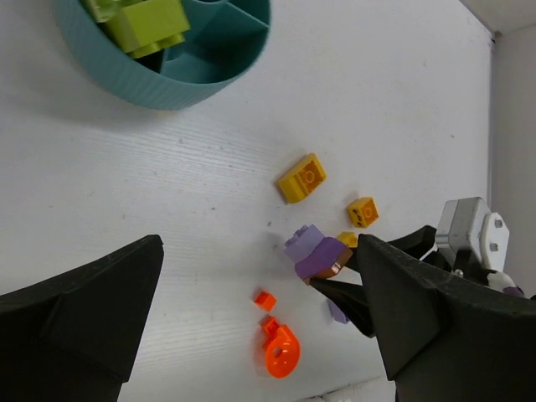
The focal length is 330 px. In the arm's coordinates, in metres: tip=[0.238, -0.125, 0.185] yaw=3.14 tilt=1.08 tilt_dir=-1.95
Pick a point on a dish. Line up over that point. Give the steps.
Dish: pixel (167, 83)
Spot straight below the gripper: (151, 236)
Offset right in the picture ≈ -0.016 m, after correcting for the viewing angle (in raw pixels, the point is right of the landing spot)
Offset up in the picture ≈ 0.102 m
Picture right, in the arm's axes = (cos(yaw), sin(yaw)) = (cos(3.14), sin(3.14)) = (-1.000, 0.002)
Picture up, in the arm's axes = (-sin(yaw), cos(yaw)) = (-0.002, -1.000)
Move = offset right × picture right + offset up × picture up = -0.016 × (-1.000, 0.002) + 0.102 × (-0.002, -1.000) = (0.016, -0.102) m
New position = tip + move = (0.238, -0.125) + (0.016, -0.102) = (0.254, -0.227) m
Distance to move = √(0.016² + (-0.102)²) = 0.103 m
Lined up before moving (within 0.02 m)? 0.103 ≥ 0.02, so no
